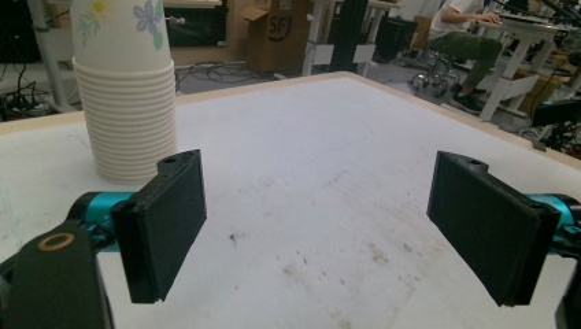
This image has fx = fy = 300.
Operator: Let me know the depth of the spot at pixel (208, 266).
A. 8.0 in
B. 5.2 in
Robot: A
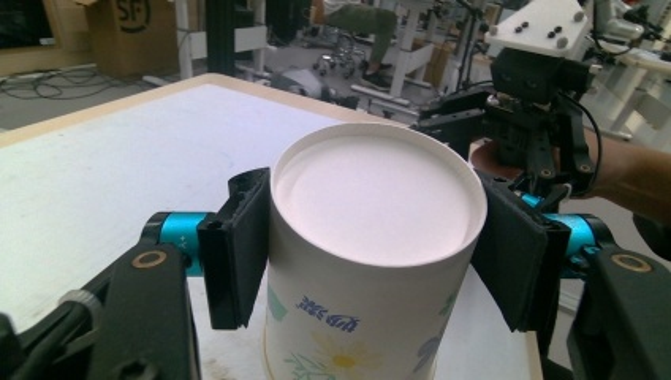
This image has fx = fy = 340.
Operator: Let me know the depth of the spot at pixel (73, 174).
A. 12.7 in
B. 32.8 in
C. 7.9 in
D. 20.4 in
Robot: A
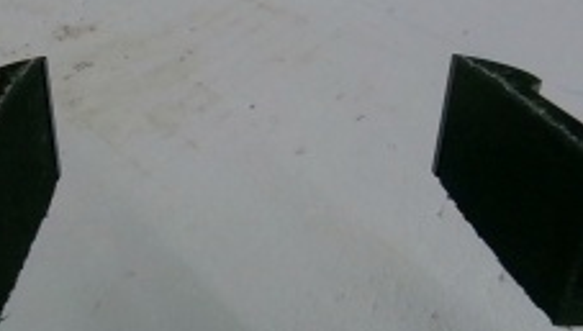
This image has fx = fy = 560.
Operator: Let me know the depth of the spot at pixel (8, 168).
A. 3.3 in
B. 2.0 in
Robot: A
